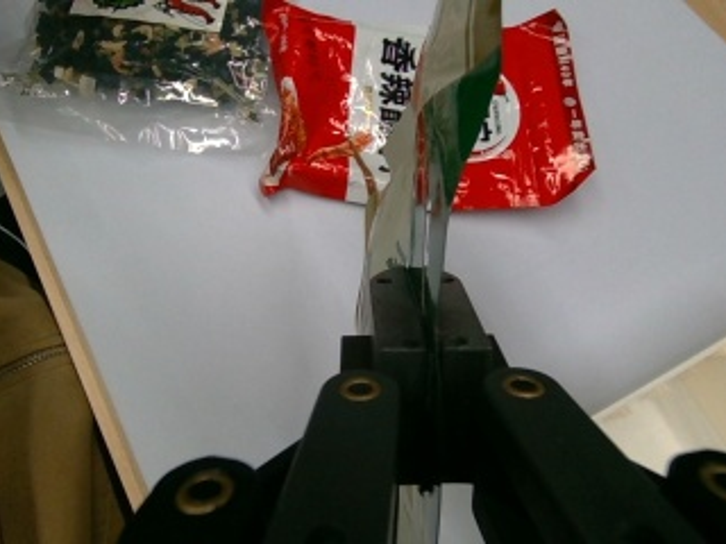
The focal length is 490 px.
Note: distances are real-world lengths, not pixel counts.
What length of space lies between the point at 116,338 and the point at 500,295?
0.23 meters

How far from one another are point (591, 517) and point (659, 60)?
0.43 meters

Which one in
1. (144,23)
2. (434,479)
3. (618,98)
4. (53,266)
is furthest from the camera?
(618,98)

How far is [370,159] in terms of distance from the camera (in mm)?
321

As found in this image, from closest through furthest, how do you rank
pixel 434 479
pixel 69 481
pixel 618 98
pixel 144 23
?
1. pixel 434 479
2. pixel 69 481
3. pixel 144 23
4. pixel 618 98

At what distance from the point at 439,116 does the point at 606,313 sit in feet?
0.84

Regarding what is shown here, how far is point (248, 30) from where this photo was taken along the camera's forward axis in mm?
342

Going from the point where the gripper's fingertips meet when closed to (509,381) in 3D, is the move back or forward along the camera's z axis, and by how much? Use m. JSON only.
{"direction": "back", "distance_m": 0.039}

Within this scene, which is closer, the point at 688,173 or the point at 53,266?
the point at 53,266

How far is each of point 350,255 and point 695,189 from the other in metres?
0.24

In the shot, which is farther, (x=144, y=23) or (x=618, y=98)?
(x=618, y=98)

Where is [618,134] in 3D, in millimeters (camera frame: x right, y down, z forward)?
(182, -98, 347)

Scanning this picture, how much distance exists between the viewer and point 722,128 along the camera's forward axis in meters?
0.35

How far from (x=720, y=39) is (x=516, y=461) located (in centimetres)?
46.4

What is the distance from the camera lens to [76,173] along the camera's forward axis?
1.041 feet

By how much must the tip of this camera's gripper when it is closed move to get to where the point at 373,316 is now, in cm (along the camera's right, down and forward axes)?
(-0.8, 0.0, -2.0)

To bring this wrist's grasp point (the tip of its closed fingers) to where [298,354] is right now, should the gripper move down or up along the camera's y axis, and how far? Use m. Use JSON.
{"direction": "down", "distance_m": 0.039}

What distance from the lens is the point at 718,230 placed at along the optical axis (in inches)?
12.73

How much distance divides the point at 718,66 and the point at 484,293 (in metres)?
0.27

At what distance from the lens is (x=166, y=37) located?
32.9 centimetres

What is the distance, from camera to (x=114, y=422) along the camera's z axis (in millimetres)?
267

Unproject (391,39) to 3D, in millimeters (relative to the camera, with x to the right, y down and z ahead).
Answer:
(20, -165, 348)

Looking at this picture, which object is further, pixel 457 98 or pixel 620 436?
pixel 620 436

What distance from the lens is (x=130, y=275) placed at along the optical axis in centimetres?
29.6

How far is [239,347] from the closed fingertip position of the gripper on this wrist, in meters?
0.19

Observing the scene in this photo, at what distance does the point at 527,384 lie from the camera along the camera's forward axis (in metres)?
0.07

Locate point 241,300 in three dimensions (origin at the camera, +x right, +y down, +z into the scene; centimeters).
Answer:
(-7.2, 1.7, 29.2)
